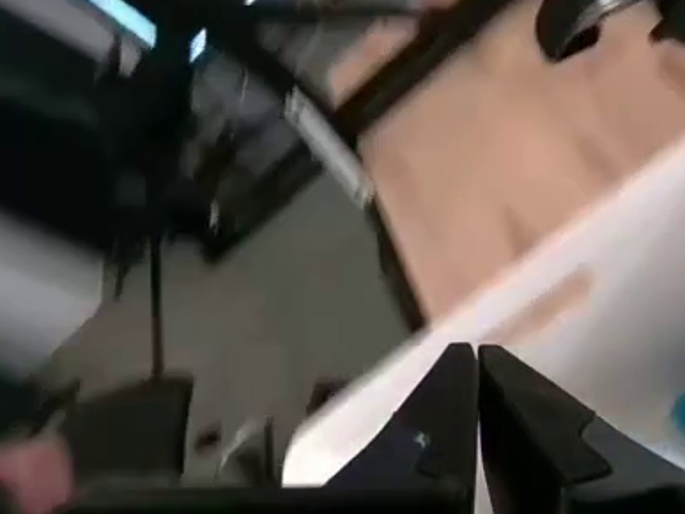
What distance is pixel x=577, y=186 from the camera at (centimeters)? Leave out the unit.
51.6
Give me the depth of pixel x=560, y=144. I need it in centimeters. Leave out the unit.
55.0
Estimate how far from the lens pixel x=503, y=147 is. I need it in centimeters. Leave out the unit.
60.1
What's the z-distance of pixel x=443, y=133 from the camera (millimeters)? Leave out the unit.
675
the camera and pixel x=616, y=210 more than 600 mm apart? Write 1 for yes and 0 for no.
0
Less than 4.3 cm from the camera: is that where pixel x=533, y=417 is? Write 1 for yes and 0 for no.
0
